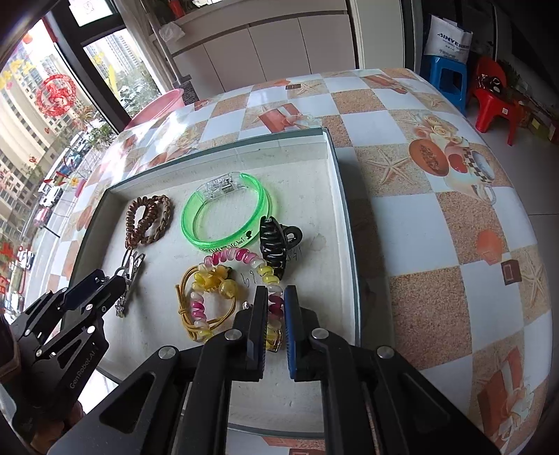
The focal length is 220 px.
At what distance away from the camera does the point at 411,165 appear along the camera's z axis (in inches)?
6.31

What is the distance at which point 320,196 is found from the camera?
0.166 m

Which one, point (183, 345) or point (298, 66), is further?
point (298, 66)

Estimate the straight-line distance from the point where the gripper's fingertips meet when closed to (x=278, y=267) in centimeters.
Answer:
2.0

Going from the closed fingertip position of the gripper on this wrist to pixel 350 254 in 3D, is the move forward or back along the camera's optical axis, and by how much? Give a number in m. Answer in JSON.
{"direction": "back", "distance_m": 0.020}

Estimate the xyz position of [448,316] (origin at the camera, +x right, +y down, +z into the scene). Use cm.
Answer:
(11.6, 5.1, 10.0)

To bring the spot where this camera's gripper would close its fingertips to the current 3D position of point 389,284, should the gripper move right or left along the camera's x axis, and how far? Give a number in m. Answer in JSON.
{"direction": "right", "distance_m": 0.075}

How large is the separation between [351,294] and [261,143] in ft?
0.472

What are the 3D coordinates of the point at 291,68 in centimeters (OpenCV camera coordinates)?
(10.8, -104.5, 100.5)

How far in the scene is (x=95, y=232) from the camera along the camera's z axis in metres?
0.208

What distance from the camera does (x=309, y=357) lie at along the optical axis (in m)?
0.067

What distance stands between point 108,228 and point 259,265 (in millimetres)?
234

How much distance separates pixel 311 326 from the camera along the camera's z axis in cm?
8.4

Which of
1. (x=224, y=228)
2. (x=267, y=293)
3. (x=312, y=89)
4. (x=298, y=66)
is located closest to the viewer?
(x=267, y=293)

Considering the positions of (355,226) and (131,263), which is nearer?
(355,226)

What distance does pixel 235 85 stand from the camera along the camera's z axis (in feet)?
3.696

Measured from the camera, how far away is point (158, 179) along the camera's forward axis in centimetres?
21.4

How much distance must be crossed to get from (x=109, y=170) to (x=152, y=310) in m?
0.343

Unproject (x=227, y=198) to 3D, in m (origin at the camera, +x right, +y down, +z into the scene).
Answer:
(-0.042, -0.036, 0.189)

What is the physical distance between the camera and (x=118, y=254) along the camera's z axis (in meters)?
0.201

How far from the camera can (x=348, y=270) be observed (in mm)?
112

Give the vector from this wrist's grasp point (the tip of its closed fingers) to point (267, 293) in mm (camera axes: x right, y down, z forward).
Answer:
(-4, -9, -21)

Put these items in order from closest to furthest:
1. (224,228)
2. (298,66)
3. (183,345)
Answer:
(183,345), (224,228), (298,66)

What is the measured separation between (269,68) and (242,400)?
146.6cm

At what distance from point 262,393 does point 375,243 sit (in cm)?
12.6

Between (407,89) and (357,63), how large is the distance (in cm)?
112.9
